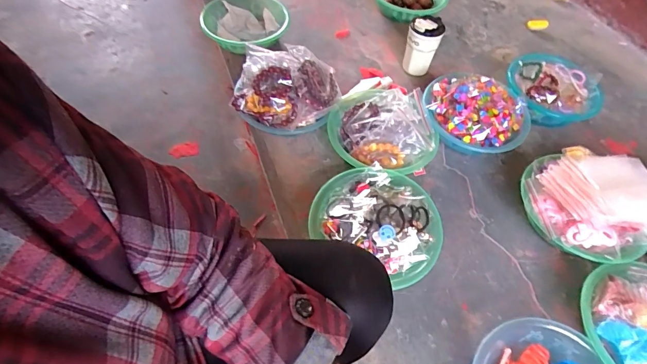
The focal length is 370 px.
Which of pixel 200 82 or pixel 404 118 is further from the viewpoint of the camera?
pixel 200 82

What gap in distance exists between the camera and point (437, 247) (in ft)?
2.165

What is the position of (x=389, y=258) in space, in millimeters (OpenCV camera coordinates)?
(114, 131, 640)

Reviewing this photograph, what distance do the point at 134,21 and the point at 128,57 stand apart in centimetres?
24.5

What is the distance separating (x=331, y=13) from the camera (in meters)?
1.210

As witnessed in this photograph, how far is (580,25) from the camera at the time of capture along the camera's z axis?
1.203 meters

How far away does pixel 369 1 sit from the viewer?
1168 mm

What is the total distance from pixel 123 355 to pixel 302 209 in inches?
20.48

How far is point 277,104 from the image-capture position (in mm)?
811

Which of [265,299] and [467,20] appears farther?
[467,20]

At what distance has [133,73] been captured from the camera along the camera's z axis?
1311 mm

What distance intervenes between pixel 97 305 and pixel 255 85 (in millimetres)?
664

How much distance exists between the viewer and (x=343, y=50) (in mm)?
1042

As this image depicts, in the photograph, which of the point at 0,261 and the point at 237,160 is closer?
the point at 0,261

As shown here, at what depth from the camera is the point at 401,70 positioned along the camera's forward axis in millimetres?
1006

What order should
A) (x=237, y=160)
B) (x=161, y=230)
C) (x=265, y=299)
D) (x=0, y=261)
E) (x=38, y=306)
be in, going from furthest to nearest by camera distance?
1. (x=237, y=160)
2. (x=265, y=299)
3. (x=161, y=230)
4. (x=38, y=306)
5. (x=0, y=261)

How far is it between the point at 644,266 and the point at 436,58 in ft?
2.205

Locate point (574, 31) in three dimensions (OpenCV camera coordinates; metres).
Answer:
(0.797, -0.478, 1.176)

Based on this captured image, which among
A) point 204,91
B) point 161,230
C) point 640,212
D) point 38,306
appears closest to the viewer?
point 38,306

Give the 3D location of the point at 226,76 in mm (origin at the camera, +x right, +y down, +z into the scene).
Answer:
(-331, -359, 1262)

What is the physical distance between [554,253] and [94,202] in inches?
31.02

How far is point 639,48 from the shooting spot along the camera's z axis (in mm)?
1145

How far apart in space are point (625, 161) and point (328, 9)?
36.04 inches
